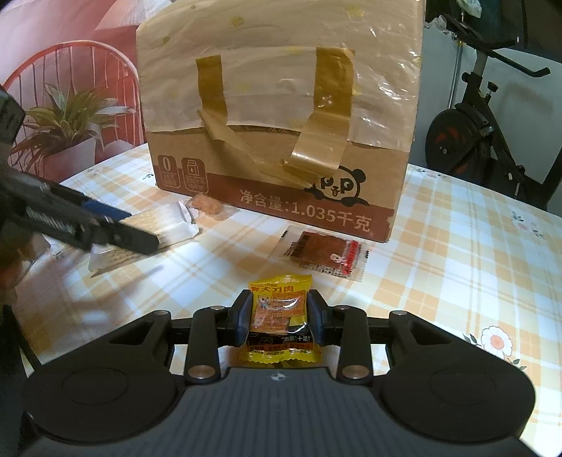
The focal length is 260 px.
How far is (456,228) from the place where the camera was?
23.6 cm

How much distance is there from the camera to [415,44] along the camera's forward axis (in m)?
0.122

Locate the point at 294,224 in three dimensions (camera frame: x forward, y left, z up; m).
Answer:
(0.244, -0.015, 0.008)

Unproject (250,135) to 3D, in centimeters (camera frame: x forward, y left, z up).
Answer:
(21.4, 2.4, 8.4)

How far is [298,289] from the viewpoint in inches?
5.75

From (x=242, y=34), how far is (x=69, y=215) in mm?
181

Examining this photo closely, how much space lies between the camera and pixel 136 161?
430mm

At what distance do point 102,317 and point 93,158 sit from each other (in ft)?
1.660

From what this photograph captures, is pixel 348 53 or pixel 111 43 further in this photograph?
pixel 111 43

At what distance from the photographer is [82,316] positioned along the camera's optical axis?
0.499 ft

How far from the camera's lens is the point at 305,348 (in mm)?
116

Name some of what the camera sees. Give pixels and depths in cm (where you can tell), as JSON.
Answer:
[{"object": "yellow snack packet", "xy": [281, 292], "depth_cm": 14.5}, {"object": "potted plant", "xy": [60, 123]}, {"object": "red-brown snack packet", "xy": [320, 253], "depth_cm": 20.8}, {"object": "large taped cardboard box", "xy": [281, 105], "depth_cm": 18.7}, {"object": "small round brown snack", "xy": [207, 206], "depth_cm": 27.2}, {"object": "exercise bike", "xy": [485, 123], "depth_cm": 80.8}]

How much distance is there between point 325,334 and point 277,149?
0.528 ft

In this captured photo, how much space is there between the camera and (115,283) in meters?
0.184

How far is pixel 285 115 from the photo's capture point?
191 millimetres

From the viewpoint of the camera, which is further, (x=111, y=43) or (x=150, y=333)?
(x=111, y=43)

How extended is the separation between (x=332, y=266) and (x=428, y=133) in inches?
55.96

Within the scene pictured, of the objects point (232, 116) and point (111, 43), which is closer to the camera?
point (232, 116)
